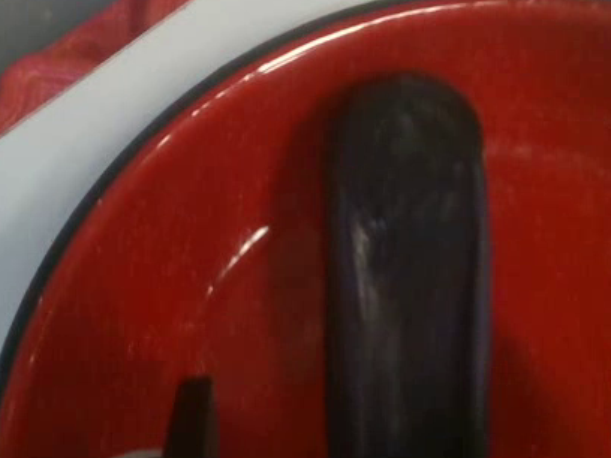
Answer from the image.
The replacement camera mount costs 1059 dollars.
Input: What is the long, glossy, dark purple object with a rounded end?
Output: It looks like an eggplant.
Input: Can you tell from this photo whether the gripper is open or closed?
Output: No, it can't be told
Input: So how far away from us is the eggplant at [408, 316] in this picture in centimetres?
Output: Approx. 21.2 cm
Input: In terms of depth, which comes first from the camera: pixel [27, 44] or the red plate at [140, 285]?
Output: The red plate at [140, 285]
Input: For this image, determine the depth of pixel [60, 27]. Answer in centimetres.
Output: Approx. 49.6 cm
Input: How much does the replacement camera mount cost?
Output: 1059 dollars
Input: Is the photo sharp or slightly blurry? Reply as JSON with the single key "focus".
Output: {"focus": "slightly blurry"}
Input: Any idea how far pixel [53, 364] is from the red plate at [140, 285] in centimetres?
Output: Approx. 3.1 cm
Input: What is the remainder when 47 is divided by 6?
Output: 5
